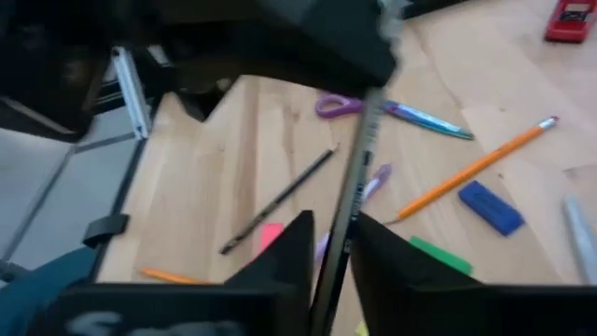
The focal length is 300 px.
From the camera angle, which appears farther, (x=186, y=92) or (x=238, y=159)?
(x=238, y=159)

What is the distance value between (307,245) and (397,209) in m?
0.22

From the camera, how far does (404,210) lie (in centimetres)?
26.7

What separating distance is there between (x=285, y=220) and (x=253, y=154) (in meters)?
0.11

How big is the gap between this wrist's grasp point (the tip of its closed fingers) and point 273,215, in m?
0.21

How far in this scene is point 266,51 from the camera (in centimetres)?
11.3

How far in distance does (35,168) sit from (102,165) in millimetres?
650

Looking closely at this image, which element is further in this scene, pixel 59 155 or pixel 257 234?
pixel 59 155

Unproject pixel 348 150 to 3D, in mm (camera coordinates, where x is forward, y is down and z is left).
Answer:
(331, -20, -53)

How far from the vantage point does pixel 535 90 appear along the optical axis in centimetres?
30.8

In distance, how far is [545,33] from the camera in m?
0.34

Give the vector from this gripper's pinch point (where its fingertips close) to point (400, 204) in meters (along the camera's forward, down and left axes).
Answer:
(0.166, 0.014, -0.081)

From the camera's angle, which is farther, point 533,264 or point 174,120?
point 174,120

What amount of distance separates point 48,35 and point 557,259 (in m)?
0.31

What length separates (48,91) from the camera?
0.10 metres

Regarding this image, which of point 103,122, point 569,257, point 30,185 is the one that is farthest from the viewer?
point 103,122

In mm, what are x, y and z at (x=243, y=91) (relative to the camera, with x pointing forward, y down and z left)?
(461, -117, 86)

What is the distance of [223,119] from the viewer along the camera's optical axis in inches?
17.06

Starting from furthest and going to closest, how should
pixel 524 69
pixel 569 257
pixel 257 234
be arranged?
pixel 524 69
pixel 257 234
pixel 569 257

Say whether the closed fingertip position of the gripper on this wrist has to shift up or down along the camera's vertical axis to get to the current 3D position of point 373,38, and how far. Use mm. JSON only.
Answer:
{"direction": "up", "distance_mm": 62}

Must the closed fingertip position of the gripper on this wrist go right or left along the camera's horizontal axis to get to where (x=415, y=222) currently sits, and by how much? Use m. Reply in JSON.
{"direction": "right", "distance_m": 0.090}

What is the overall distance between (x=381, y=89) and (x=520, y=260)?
0.20 m

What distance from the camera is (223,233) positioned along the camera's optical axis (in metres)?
0.31

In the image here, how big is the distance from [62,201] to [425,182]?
7.257 ft

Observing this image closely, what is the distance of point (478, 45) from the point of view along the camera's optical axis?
1.222 ft

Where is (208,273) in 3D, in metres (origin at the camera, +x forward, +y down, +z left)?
(0.290, 0.101, 0.088)

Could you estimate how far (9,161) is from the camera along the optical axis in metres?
2.32
